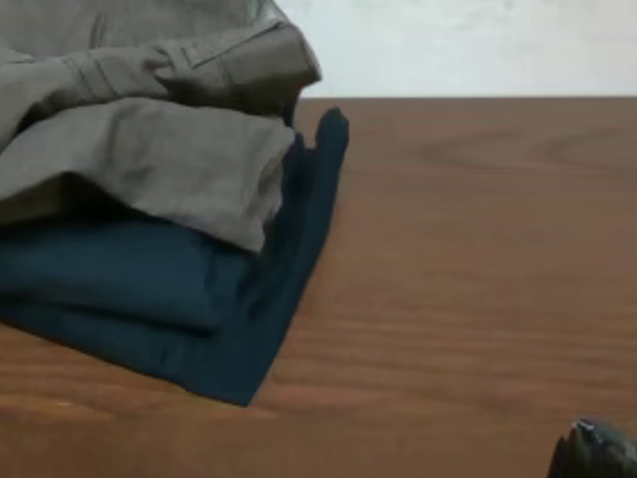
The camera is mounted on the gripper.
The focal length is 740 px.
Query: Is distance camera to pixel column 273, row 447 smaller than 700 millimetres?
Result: yes
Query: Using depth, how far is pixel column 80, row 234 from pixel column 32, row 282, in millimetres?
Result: Close to 33 millimetres.
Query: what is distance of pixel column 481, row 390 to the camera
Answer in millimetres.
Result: Somewhere near 356 millimetres.
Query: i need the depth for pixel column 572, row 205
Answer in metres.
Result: That's 0.509 metres.
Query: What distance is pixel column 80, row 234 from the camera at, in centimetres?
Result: 31.3 centimetres, roughly.
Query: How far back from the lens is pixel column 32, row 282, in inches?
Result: It's roughly 12.6 inches from the lens.
